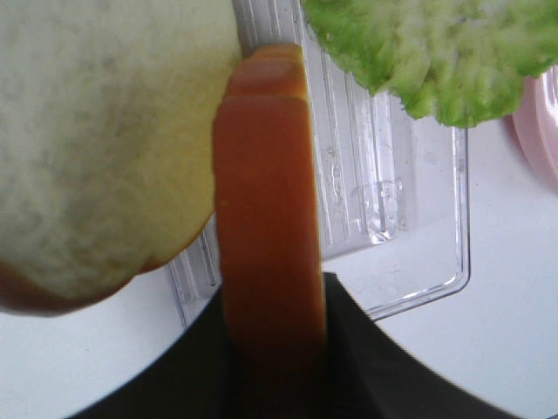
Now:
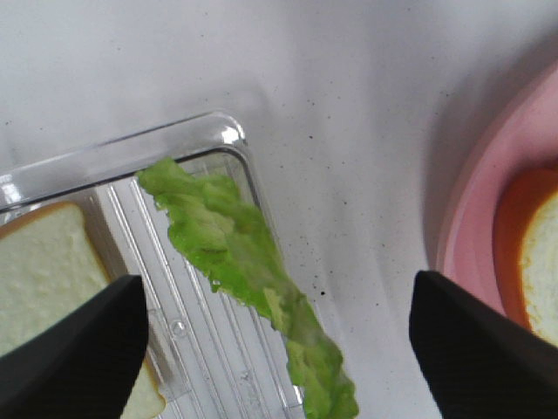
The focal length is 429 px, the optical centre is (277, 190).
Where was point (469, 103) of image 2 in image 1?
out of view
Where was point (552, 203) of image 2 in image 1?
out of view
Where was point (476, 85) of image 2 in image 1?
out of view
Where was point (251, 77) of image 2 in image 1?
out of view
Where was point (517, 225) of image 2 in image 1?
out of view
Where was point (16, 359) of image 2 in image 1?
on the gripper
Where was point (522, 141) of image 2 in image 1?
out of view
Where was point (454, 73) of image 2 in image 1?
out of view
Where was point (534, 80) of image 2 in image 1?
out of view
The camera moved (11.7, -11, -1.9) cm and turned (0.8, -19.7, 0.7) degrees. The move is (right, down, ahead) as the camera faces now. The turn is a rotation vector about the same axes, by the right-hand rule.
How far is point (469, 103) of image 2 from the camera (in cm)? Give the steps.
In image 1: out of view, so can't triangulate
Depth by eye ~ 18.4 cm
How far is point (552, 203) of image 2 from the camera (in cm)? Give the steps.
In image 1: out of view, so can't triangulate
Depth by eye ~ 16.5 cm
